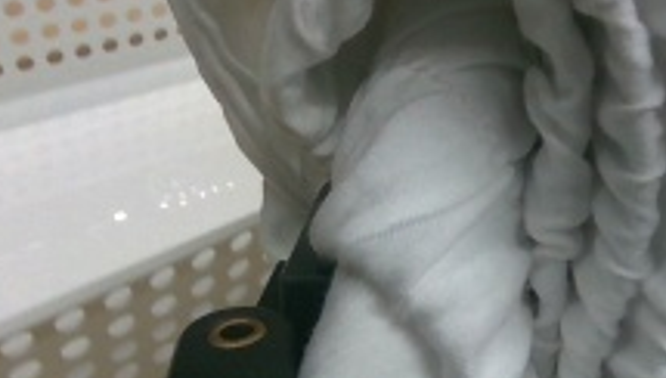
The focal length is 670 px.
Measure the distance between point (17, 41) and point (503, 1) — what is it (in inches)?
13.63

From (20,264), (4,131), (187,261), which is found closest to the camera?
(187,261)

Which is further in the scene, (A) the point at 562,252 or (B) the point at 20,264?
(B) the point at 20,264

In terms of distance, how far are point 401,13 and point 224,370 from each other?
0.140ft

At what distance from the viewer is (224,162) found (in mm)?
379

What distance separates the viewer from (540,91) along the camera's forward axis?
6.6 centimetres

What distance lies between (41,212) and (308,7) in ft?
0.973

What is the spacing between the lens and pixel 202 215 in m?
0.349

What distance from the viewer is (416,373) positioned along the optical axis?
70 mm

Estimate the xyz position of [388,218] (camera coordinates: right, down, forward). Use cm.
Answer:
(0.6, 0.3, 7.0)

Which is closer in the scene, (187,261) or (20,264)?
(187,261)

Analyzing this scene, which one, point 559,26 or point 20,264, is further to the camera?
point 20,264

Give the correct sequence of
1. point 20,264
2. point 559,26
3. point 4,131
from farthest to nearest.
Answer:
1. point 4,131
2. point 20,264
3. point 559,26

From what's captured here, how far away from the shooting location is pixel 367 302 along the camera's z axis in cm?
7.1

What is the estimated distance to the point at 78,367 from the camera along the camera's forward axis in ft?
0.768

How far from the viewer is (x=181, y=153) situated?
37.9cm

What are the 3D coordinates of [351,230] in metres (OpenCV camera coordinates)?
(0.002, 0.004, 0.071)

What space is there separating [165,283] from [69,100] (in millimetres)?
202

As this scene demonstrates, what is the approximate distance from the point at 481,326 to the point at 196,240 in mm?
169

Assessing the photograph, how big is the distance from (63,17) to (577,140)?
356 mm

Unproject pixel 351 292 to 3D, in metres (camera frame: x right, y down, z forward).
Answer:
(0.002, 0.011, 0.072)

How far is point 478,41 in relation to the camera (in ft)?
0.234

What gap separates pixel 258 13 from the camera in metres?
0.087
